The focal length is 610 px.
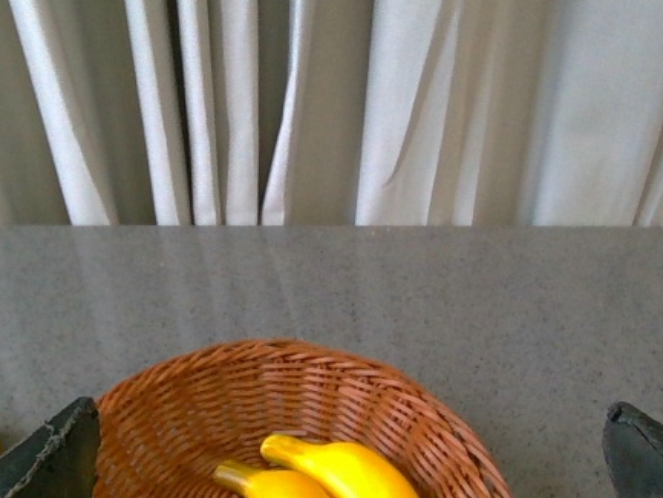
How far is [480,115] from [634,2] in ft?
0.49

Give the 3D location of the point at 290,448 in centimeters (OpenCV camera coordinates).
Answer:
(-2.4, 11.3, 33.9)

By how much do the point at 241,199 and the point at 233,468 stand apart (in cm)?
36.0

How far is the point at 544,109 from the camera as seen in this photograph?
1.993ft

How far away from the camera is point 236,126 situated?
1.976ft

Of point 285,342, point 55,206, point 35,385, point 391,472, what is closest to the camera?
point 391,472

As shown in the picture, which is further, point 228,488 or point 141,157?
point 141,157

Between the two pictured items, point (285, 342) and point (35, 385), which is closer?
point (285, 342)

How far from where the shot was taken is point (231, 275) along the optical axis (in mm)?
578

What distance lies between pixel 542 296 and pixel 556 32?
237 mm

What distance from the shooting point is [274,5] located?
1.821 feet

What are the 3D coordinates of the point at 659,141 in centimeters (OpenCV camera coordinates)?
(31.3, -10.2, 60.1)

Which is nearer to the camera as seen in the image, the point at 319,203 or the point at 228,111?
the point at 228,111

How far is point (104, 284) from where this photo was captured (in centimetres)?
56.2

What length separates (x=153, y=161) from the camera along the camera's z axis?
626 mm

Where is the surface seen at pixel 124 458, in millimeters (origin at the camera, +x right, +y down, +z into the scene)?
(-118, 120, 335)

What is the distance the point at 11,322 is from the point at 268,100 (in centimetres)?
31.3

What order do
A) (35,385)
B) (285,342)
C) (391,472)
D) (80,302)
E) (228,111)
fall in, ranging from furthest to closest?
(228,111), (80,302), (35,385), (285,342), (391,472)

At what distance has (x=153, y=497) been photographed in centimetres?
34.1

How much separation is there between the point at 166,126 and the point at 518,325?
38.0cm

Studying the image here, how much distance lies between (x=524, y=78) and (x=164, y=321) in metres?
0.40

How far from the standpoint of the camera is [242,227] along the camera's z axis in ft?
2.18

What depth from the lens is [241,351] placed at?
37.3 cm
